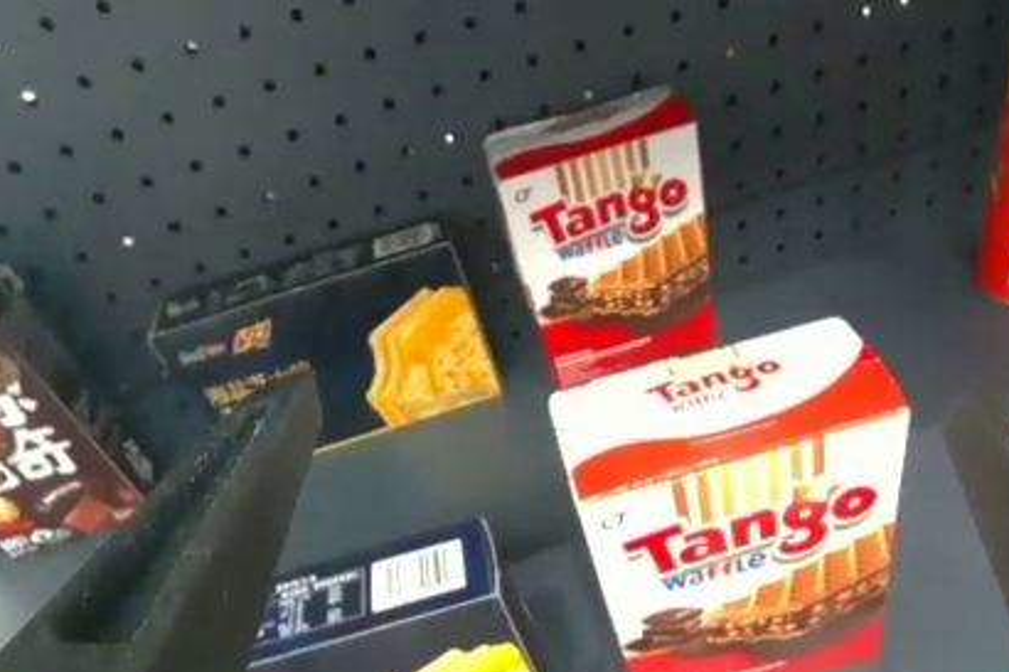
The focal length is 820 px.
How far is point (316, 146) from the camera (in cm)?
40.2
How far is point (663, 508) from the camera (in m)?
0.234
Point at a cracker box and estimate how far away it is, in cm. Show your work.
Position in the image: (734, 481)
Edge pixels: (591, 557), (898, 476)
Apparent span = √((898 − 591)² + (557 − 476)²) = 318 px
Physical span ≈ 9.6 cm
Distance from the camera = focal length × physical span ÷ apparent span = 820 × 9.6 ÷ 318 = 24.8 cm
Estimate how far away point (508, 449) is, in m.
0.450
